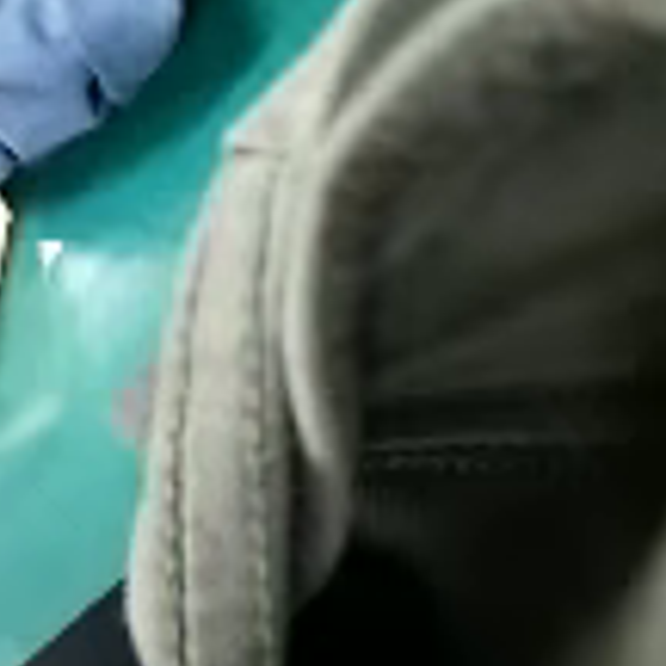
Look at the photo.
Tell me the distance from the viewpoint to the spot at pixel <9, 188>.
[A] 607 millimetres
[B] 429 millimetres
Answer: A
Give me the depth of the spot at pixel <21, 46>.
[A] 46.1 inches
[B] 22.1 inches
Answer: B
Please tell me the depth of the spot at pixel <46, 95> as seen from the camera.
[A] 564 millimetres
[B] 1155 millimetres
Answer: A
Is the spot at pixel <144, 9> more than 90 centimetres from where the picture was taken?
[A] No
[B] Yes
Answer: A
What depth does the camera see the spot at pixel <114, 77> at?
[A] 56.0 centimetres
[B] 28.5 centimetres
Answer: A
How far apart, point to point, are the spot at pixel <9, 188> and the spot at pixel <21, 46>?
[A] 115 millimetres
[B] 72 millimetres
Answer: B
